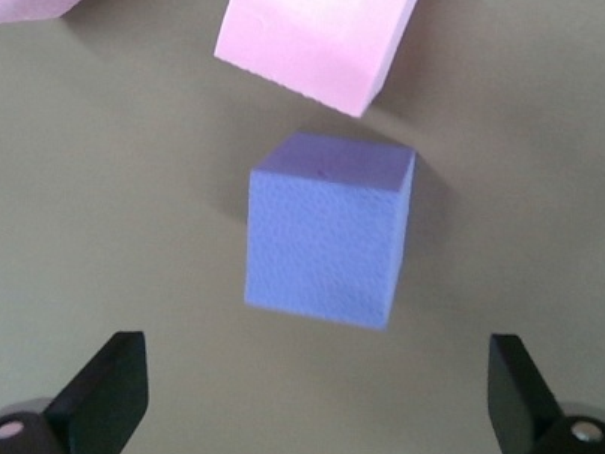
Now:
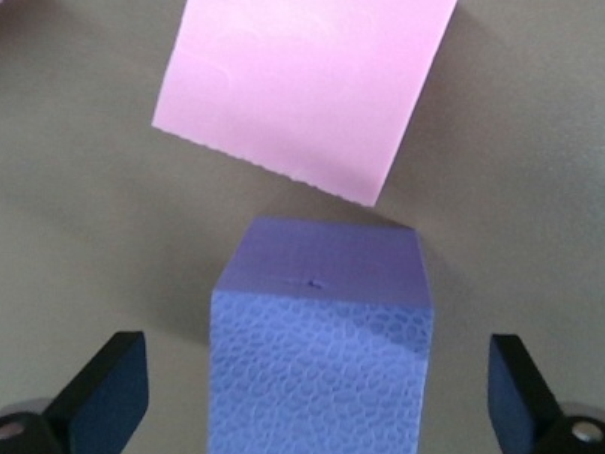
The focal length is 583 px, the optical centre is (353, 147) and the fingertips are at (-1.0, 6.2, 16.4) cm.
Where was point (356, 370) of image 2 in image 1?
[345, 233]
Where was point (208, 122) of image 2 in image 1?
[250, 54]
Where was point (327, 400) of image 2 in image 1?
[325, 253]
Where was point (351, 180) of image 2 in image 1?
[343, 98]
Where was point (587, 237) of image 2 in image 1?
[555, 159]
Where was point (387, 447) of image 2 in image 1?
[366, 290]
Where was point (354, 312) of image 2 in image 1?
[344, 192]
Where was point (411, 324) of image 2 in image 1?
[384, 203]
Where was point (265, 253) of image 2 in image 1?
[293, 153]
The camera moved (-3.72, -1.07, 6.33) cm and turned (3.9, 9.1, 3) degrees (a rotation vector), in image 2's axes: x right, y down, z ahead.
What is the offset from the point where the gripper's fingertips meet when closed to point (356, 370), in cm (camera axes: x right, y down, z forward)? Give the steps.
In image 1: (345, 233)
Lens distortion: small
With the camera's turn undone = (345, 233) rotated by (-3.9, -9.1, -3) degrees = (256, 278)
Parallax in x = 256 - 356 = -100 px
Pixels from centre = 256 - 353 = -97 px
Depth = (focal length × move right - pixels from centre × move ahead) / parallax = (583 × (-3.72) - (-97) × 6.33) / (-100) = (-2168.76 - (-614.01)) / (-100) = -1554.75 / (-100) = 15.5 cm
Right of the camera = (x - centre x) × depth / focal length = (356 - 353) × 15.5 / 583 = 0.1 cm
Down from the camera = (y - centre y) × depth / focal length = (370 - 147) × 15.5 / 583 = 5.9 cm
From the fingertips = (right, down, depth) - fingertips = (0.1, 5.9, 15.5) - (-1.0, 6.2, 16.4) = (1.1, -0.3, -0.9) cm
Between the fingers? yes
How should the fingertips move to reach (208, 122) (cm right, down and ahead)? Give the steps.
In image 1: (250, 54)
Lens distortion: small
With the camera's turn undone = (250, 54) rotated by (-3.9, -9.1, -3) degrees = (148, 99)
Parallax in x = 148 - 208 = -60 px
Pixels from centre = 148 - 353 = -205 px
Depth = (focal length × move right - pixels from centre × move ahead) / parallax = (583 × (-3.72) - (-205) × 6.33) / (-60) = (-2168.76 - (-1297.65)) / (-60) = -871.11 / (-60) = 14.5 cm
Right of the camera = (x - centre x) × depth / focal length = (208 - 353) × 14.5 / 583 = -3.6 cm
Down from the camera = (y - centre y) × depth / focal length = (122 - 147) × 14.5 / 583 = -0.6 cm
From the fingertips = (right, down, depth) - fingertips = (-3.6, -0.6, 14.5) - (-1.0, 6.2, 16.4) = (-2.6, -6.8, -1.9) cm
Between the fingers? no
